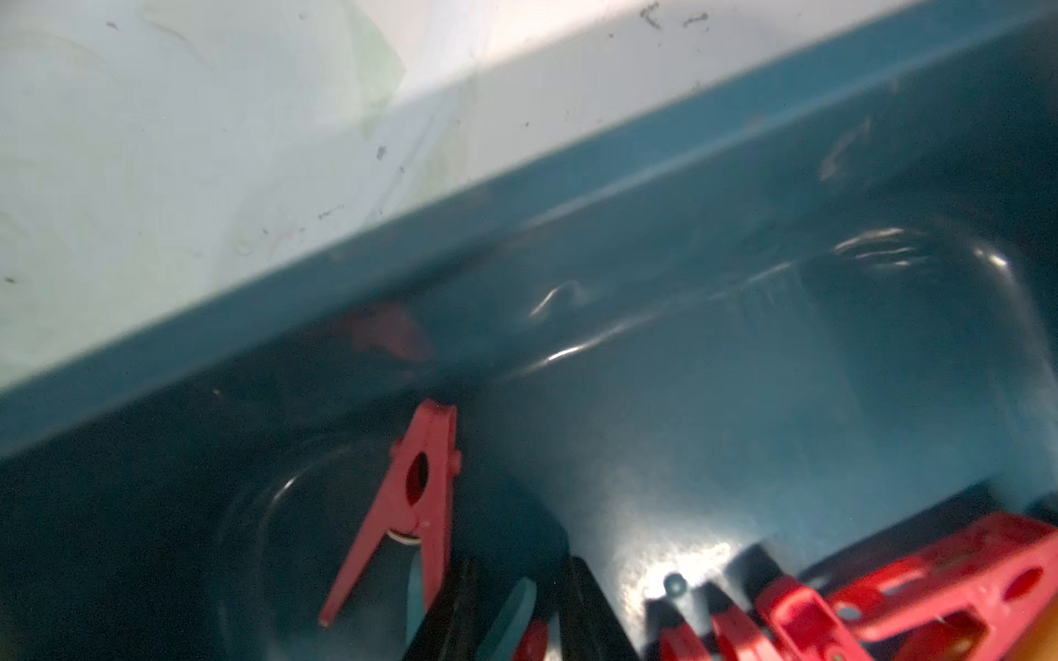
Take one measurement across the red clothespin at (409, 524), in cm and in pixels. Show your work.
Actual span: about 2.1 cm
Edges: (371, 508), (450, 543)
Span in the image = sqrt((450 - 371)^2 + (543 - 508)^2) = 86 px
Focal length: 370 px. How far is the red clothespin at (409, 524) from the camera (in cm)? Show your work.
Distance from the camera = focal length * actual span / span in the image = 370 * 2.1 / 86 = 9.0 cm
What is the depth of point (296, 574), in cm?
9.3
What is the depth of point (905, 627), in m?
0.09
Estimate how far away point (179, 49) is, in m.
0.10
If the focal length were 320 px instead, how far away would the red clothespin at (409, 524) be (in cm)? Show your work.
Distance from the camera = focal length * actual span / span in the image = 320 * 2.1 / 86 = 7.8 cm
